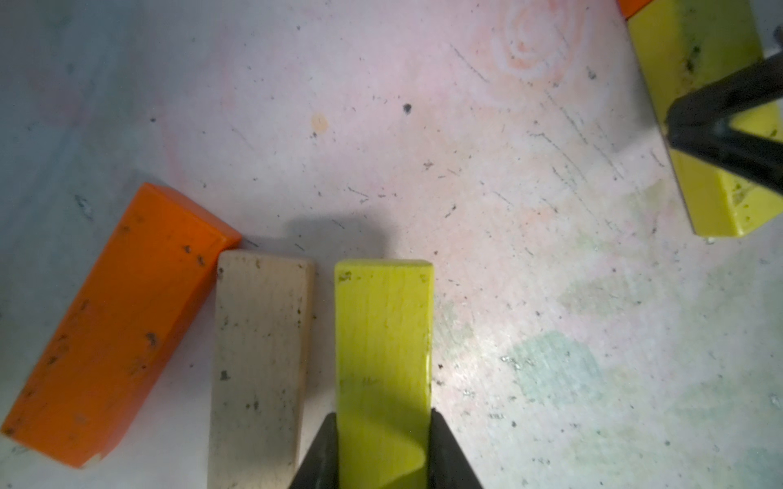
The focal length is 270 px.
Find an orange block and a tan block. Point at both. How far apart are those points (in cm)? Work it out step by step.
Orange block: at (119, 322), depth ≈ 8.4 cm
Tan block: at (257, 359), depth ≈ 8.9 cm
Offset across the image ≈ 4.2 cm
Depth offset = 8.9 - 8.4 = 0.5 cm
Distance = √(offset across the image² + depth offset²) = √(4.2² + 0.5²) = 4.2 cm
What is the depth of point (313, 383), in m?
0.107
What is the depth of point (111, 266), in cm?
8.2
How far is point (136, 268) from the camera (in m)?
0.083
